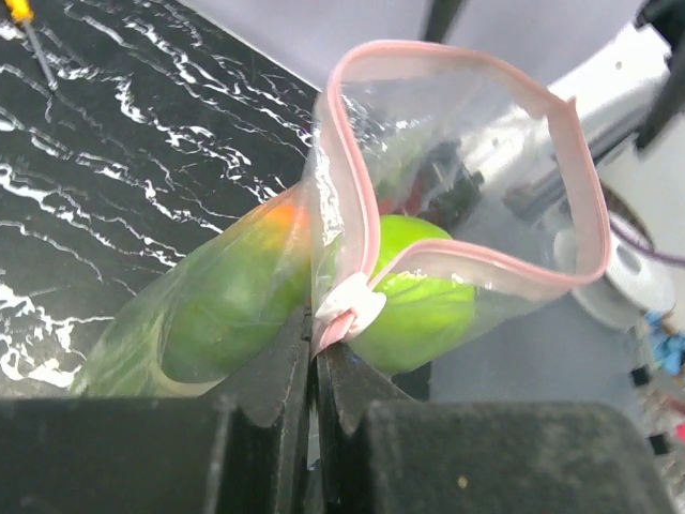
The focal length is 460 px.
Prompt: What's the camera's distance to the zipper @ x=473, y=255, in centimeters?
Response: Roughly 16.2 centimeters

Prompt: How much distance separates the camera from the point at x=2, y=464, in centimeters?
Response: Roughly 2.9 centimeters

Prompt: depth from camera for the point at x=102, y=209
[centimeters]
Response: Roughly 40.5 centimeters

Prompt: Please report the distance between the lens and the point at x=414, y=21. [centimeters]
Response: Roughly 65.5 centimeters

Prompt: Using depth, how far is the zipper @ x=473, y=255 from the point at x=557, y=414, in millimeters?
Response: Roughly 133 millimeters

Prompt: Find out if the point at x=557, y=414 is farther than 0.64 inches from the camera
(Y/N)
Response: Y

